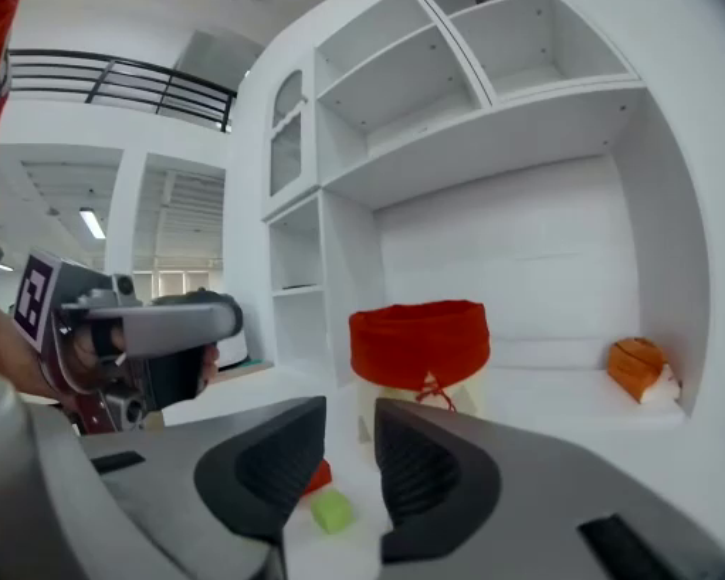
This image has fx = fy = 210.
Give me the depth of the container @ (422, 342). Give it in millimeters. The range from the camera to the container @ (422, 342) is 188 mm.
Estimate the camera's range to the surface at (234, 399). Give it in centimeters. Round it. The surface at (234, 399) has a depth from the camera of 42 cm.
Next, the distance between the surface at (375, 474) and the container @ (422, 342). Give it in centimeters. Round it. The estimated distance from the container @ (422, 342) to the surface at (375, 474) is 19 cm.
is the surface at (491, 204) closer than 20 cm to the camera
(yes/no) No
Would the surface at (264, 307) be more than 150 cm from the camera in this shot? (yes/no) No
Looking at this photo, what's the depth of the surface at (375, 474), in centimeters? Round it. Looking through the camera, the surface at (375, 474) is about 22 cm away.
